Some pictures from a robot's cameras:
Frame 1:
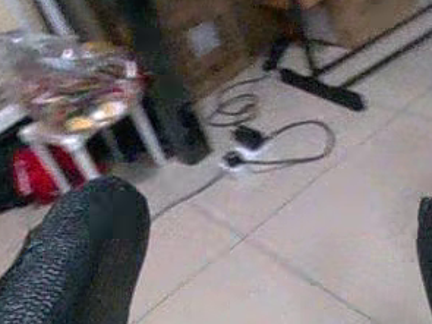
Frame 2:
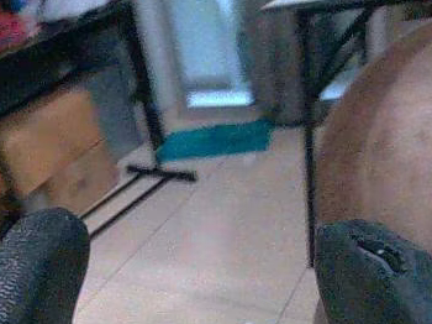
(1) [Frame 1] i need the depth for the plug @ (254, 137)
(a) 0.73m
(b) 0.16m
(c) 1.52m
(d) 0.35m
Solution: (c) 1.52m
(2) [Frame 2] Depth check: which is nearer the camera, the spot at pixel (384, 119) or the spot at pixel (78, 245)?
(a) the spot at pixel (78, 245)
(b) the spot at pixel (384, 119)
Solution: (a) the spot at pixel (78, 245)
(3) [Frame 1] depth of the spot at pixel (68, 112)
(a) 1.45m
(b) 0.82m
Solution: (a) 1.45m
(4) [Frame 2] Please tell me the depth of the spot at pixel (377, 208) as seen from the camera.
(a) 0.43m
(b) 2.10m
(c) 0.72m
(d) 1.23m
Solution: (c) 0.72m
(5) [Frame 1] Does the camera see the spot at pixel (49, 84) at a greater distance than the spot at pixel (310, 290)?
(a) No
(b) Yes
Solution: (b) Yes
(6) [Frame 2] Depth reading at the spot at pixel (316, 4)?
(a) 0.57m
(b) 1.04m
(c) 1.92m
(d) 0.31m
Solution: (b) 1.04m
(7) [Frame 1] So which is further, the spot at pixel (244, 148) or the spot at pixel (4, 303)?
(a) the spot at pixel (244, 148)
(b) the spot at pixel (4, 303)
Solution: (a) the spot at pixel (244, 148)
